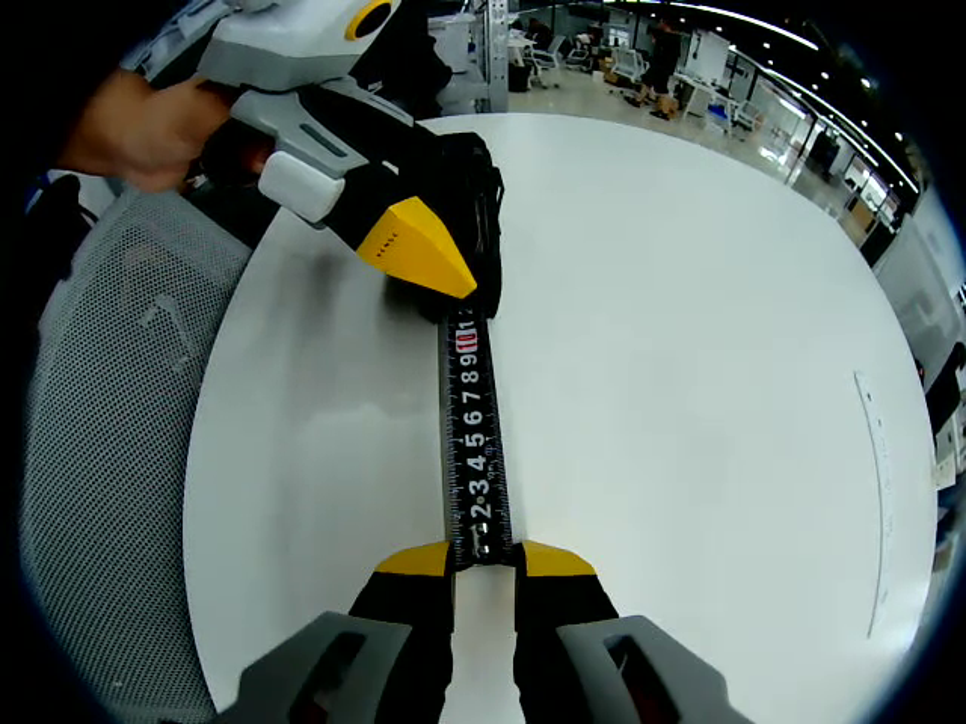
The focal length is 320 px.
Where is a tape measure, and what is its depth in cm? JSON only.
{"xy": [474, 474], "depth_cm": 11.6}
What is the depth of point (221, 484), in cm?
13.5
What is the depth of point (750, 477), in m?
0.125
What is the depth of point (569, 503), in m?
0.130
